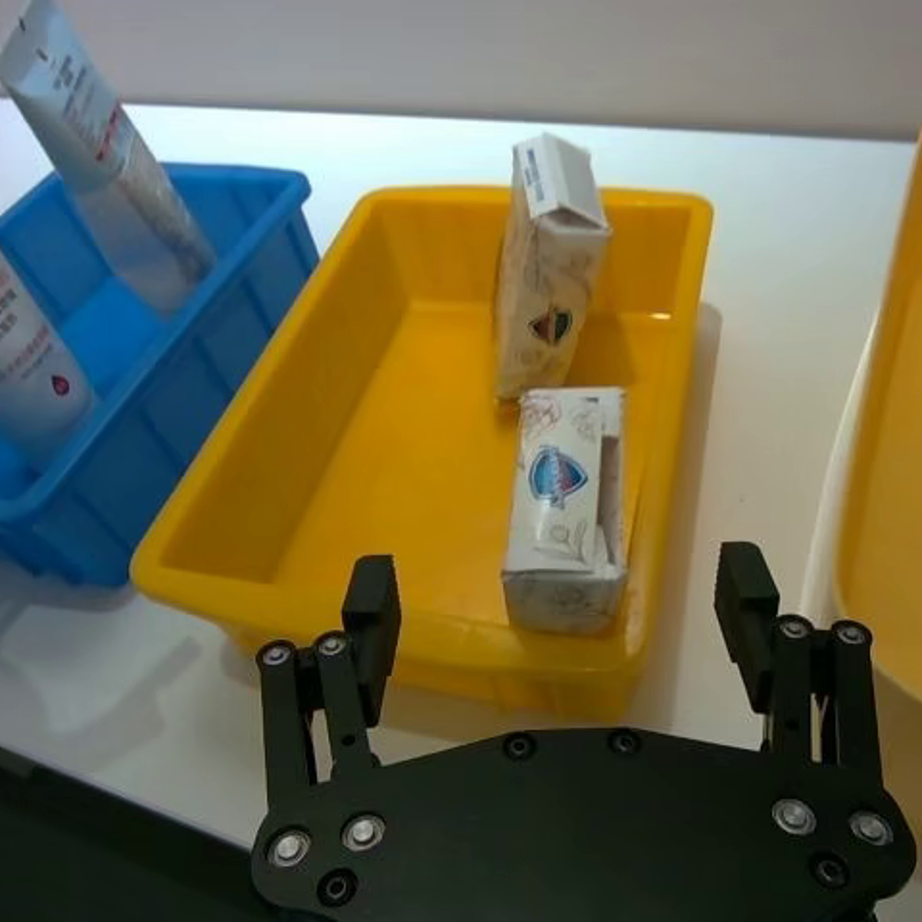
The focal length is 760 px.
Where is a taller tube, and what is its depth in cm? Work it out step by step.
Location: (95, 164)
Edge pixels: (63, 181), (139, 133)
Apparent span = √((139 − 63)² + (181 − 133)²) = 90 px
Physical span ≈ 4.3 cm
Distance = focal length × physical span ÷ apparent span = 760 × 4.3 ÷ 90 = 36.3 cm
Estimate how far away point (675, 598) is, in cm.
30.7
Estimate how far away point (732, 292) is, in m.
0.417
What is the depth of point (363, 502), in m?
0.353
